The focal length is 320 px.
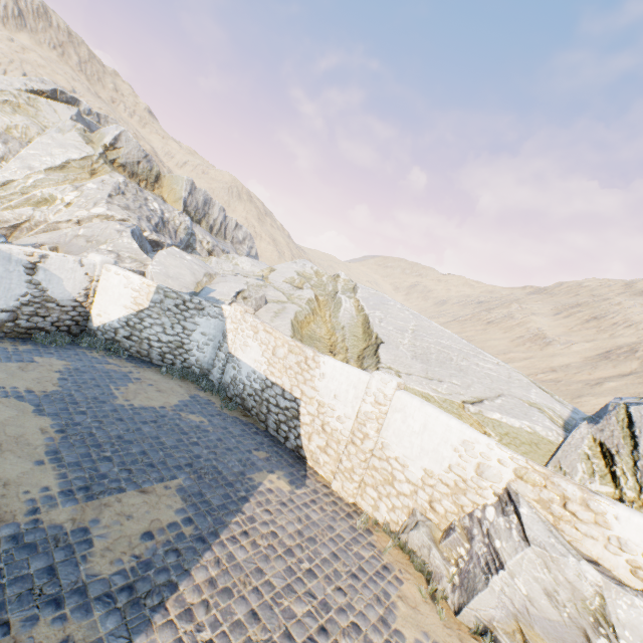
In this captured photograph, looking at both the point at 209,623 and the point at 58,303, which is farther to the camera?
the point at 58,303

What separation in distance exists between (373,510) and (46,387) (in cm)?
895

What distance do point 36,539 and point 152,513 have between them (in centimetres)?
157

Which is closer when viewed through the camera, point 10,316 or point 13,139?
point 10,316

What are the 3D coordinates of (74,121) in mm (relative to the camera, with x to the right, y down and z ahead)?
(-24886, -20223, 32438)

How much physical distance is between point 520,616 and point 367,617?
256cm

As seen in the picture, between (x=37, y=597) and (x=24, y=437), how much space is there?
12.1 ft

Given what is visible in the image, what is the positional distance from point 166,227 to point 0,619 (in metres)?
25.3

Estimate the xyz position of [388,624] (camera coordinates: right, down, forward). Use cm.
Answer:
(107, 487, 517)

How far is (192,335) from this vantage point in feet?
40.4

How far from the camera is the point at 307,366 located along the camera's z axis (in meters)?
9.54

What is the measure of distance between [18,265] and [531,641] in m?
15.4

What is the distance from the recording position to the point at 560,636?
5020 millimetres

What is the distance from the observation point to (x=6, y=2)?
6912cm

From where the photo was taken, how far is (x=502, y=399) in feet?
32.2

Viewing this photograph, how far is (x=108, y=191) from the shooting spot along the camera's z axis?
68.0 ft

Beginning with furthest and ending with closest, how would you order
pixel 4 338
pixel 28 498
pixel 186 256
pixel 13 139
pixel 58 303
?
pixel 13 139 > pixel 186 256 > pixel 58 303 > pixel 4 338 > pixel 28 498

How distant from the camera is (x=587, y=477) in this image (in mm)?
6969

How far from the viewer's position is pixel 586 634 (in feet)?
15.9

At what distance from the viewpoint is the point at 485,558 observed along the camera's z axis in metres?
5.77

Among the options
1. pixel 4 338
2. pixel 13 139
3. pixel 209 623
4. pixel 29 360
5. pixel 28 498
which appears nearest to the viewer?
pixel 209 623

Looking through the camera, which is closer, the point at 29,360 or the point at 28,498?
the point at 28,498

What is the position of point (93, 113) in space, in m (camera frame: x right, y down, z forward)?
(-27.43, -25.13, 38.75)
